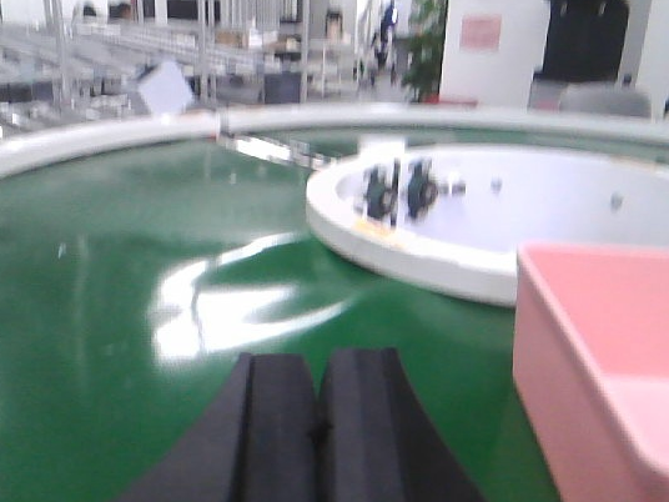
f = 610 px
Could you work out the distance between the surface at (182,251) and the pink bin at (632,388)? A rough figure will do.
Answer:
18 inches
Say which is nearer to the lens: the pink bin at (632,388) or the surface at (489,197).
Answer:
The pink bin at (632,388)
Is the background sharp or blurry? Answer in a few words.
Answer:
Blurry, out of focus
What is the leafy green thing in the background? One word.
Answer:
Plant
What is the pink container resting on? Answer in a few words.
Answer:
The shiny green surface
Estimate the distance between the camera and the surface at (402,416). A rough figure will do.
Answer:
4 inches
